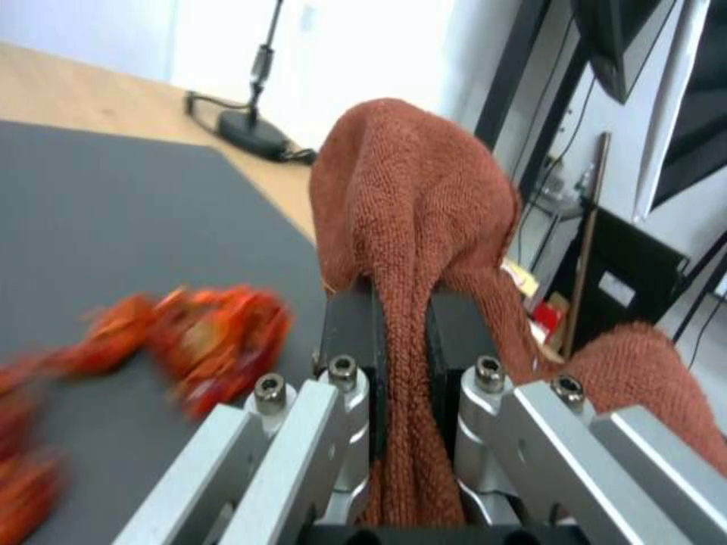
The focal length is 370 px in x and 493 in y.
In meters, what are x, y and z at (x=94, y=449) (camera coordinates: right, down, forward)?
(-0.162, 0.079, 0.221)

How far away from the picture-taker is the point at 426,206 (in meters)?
0.134

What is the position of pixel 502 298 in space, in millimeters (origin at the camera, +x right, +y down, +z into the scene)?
(52, 7, 138)

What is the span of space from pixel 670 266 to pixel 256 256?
8.099ft

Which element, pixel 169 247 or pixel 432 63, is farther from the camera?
pixel 432 63

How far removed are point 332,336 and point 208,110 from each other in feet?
2.693

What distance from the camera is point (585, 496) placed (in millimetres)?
58

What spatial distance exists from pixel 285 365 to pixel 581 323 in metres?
2.572

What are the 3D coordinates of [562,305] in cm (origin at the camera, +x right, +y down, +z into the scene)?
(131.7, 15.7, 244.0)

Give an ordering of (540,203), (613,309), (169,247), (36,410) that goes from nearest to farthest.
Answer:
(36,410), (169,247), (540,203), (613,309)

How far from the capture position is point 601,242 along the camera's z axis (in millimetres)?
2298

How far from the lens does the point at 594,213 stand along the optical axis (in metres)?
2.254

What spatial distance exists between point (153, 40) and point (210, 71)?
204 mm

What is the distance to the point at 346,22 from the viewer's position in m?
0.762

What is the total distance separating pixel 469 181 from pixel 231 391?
0.200 meters

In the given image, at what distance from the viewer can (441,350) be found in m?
0.097

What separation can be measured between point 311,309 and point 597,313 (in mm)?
2480

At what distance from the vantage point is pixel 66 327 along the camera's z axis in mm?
273

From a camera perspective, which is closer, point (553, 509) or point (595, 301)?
point (553, 509)

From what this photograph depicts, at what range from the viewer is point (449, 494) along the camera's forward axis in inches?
3.64

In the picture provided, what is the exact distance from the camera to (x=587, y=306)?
2.385m

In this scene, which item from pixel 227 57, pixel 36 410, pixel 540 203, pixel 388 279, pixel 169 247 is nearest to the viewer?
pixel 388 279

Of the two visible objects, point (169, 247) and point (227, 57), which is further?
point (227, 57)
